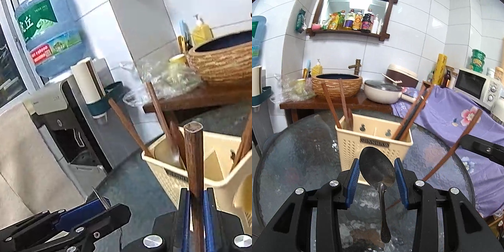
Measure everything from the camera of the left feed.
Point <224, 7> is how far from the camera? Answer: 39.2 inches.
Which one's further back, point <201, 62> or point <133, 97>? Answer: Point <133, 97>.
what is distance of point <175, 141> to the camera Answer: 13.1 inches.
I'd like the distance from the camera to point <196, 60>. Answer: 32.5 inches.
